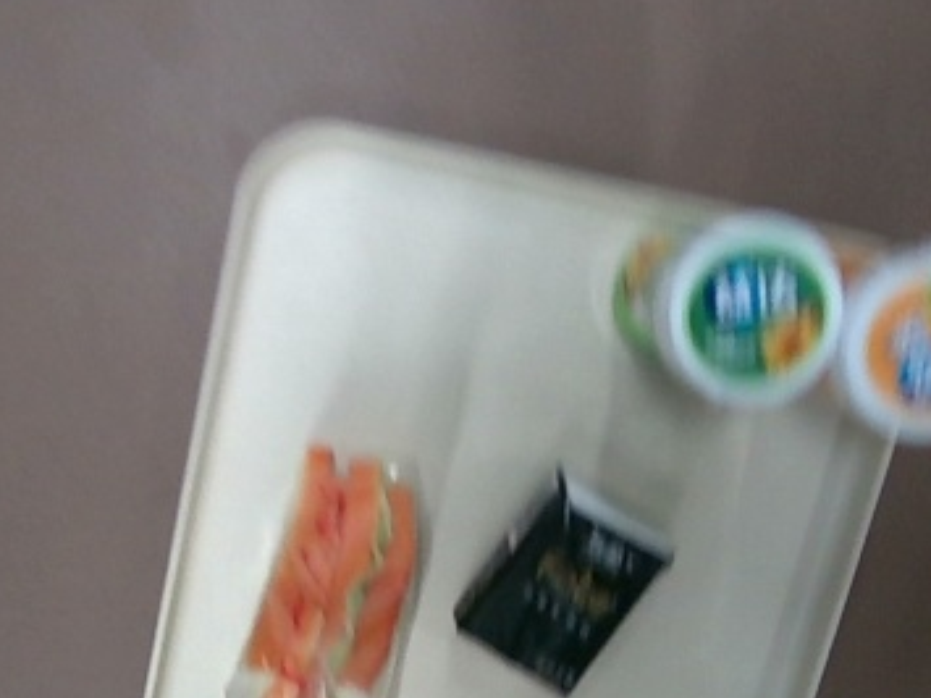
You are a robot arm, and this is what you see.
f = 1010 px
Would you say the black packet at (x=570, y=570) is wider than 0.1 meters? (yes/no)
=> No.
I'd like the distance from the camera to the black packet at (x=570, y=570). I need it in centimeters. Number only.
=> 37.6
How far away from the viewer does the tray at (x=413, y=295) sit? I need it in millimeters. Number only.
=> 387
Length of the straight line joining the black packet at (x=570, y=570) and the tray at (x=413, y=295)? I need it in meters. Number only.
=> 0.119
